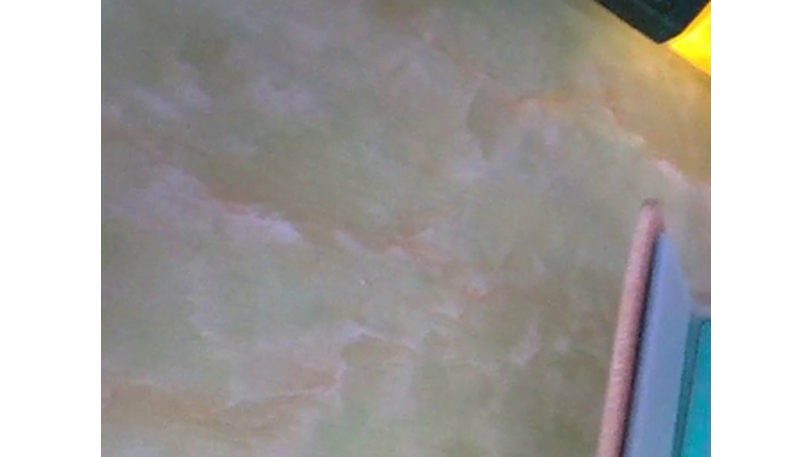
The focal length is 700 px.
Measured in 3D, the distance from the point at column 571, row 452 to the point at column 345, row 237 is 95 millimetres.
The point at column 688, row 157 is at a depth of 252 millimetres.
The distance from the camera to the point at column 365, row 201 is 176 millimetres.
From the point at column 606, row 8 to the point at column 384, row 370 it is 118 millimetres.
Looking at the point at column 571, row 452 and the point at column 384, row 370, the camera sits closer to the point at column 384, row 370.
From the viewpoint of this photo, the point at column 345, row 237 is 171 millimetres away.
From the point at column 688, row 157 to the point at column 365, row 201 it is 138 millimetres.
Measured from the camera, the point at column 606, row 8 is 197 millimetres away.
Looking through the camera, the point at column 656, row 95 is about 246 millimetres away.
